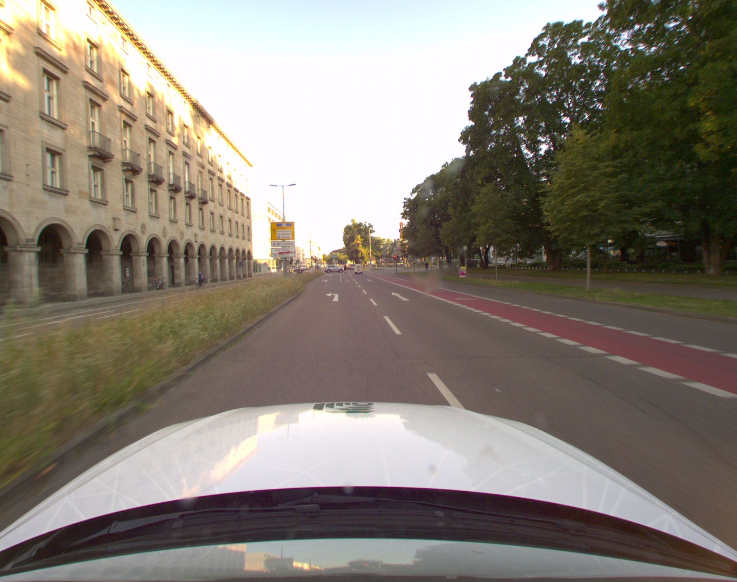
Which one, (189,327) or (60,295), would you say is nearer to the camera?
(189,327)

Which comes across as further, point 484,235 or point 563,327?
point 484,235

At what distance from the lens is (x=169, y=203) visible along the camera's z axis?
32.4 m

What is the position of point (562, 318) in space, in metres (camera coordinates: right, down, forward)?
(5.18, 0.69, 10.53)

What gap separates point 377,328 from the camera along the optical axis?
874 centimetres

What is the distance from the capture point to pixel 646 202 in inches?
656

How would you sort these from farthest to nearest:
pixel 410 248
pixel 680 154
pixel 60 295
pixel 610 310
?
pixel 410 248 → pixel 60 295 → pixel 680 154 → pixel 610 310

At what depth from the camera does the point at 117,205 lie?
24685 millimetres

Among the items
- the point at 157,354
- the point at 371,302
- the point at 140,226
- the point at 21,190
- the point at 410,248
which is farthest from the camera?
the point at 410,248

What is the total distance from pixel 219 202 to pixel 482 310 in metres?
43.5

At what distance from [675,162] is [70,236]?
32.0 m

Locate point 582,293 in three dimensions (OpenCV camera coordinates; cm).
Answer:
(899, 4, 1654)

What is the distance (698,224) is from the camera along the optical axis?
17484 mm

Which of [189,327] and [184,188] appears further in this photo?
[184,188]

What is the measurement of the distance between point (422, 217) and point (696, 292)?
1331 inches

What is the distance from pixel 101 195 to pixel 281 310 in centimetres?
1994

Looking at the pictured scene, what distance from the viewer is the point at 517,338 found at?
303 inches

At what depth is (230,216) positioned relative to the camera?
51384mm

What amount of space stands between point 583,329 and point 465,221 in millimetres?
34734

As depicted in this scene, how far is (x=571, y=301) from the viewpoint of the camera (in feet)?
49.3

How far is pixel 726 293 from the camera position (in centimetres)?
1473

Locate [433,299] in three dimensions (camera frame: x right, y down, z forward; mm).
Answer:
(2668, 324, 16071)

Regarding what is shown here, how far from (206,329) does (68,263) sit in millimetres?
20680
